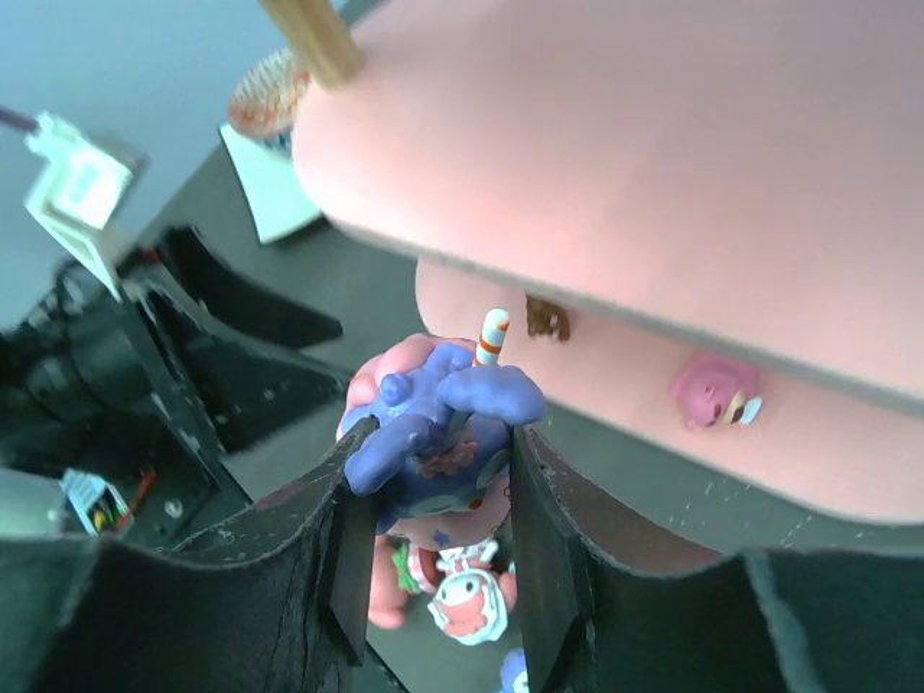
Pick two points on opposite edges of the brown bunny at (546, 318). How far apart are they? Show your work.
True span ≈ 2.7 cm
Edges: (527, 318), (568, 318)
Apparent span = 568 − 527 = 41 px
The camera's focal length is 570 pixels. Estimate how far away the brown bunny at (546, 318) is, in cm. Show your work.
Depth = focal length × true span ÷ apparent span = 570 × 2.7 ÷ 41 = 37.5 cm
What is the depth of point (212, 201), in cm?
63.7
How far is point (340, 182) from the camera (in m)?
0.28
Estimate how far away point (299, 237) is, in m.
0.56
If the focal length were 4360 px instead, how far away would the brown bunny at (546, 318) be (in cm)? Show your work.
Depth = focal length × true span ÷ apparent span = 4360 × 2.7 ÷ 41 = 287.1 cm
